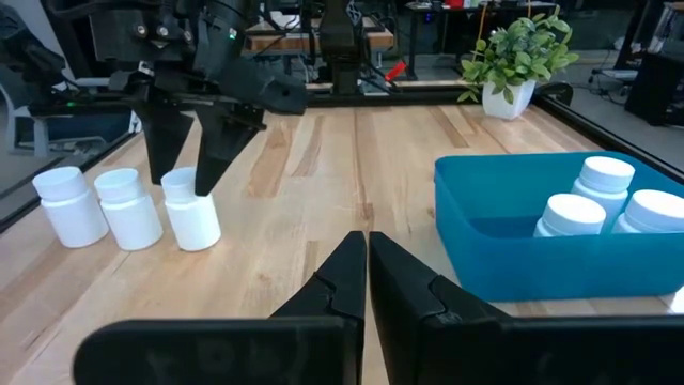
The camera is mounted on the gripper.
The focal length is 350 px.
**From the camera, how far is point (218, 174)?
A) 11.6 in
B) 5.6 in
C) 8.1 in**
A) 11.6 in

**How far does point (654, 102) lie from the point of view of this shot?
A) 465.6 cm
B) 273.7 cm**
B) 273.7 cm

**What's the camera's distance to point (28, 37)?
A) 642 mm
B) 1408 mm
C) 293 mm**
A) 642 mm

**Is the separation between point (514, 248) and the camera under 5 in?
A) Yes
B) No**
B) No

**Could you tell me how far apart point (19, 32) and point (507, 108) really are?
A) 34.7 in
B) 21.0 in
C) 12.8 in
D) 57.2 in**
A) 34.7 in

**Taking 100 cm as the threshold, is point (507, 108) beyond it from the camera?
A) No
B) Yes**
A) No

